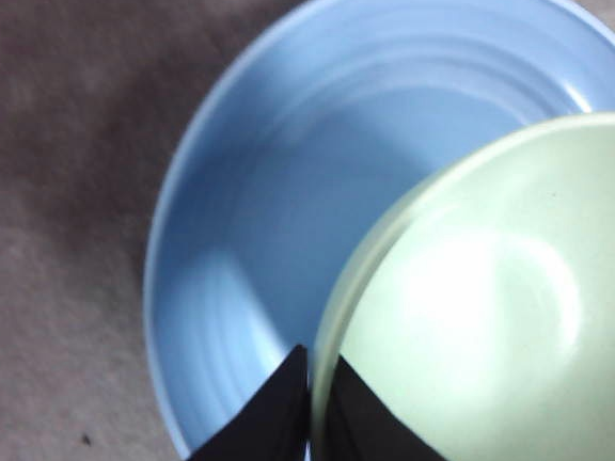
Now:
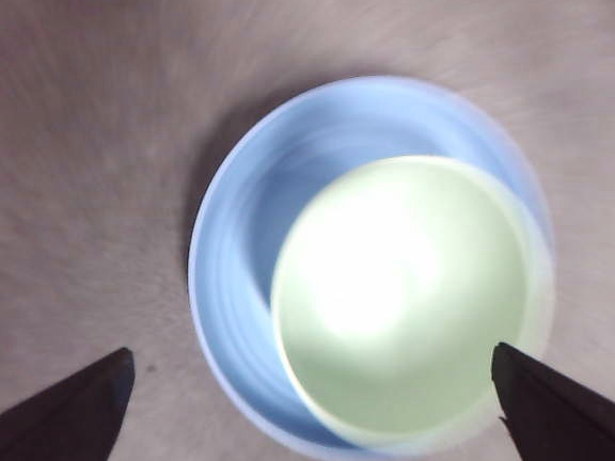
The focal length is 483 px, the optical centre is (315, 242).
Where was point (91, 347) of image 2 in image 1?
out of view
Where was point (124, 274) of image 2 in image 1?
[41, 285]
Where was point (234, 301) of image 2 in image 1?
[225, 336]
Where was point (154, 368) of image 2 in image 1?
[90, 439]
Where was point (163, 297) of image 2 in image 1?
[109, 323]
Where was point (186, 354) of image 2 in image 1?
[144, 417]
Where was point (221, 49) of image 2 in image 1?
out of view
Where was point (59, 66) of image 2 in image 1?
out of view
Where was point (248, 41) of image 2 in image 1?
out of view
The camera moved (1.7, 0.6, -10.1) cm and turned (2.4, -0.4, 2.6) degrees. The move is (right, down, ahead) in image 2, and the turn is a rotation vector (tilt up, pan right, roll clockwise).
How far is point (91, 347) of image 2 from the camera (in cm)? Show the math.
In image 1: out of view, so can't triangulate
Depth by eye ≈ 24.6 cm
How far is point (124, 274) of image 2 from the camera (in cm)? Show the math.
In image 1: (41, 285)
Lens distortion: small
Corrected for the turn = (41, 285) rotated by (-2.4, 0.4, -2.6) degrees = (47, 318)
Disparity in x = 47 − 124 = -77 px
Pixels from centre = 47 − 315 = -268 px
Depth = (focal length × move right − pixels from centre × move ahead) / disparity = (483 × 1.7 − (-268) × (-10.1)) / (-77) = (821.1 − 2706.8) / (-77) = -1885.7 / (-77) = 24.5 cm
